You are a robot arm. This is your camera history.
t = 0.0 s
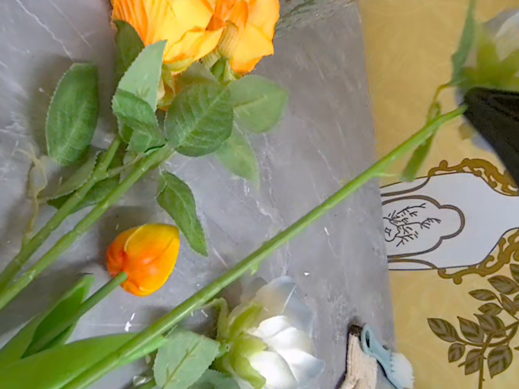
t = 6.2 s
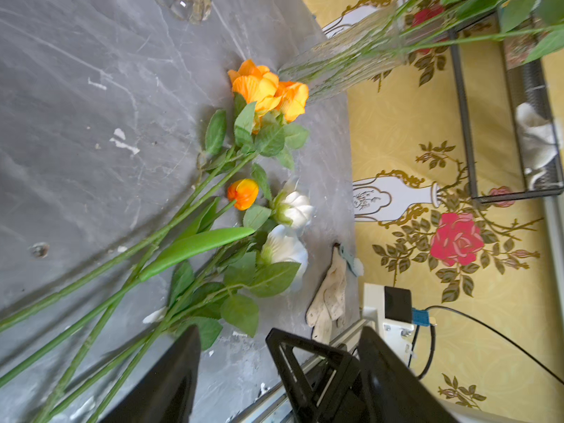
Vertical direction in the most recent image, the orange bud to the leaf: down.
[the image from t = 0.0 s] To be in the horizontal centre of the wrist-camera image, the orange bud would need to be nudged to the right.
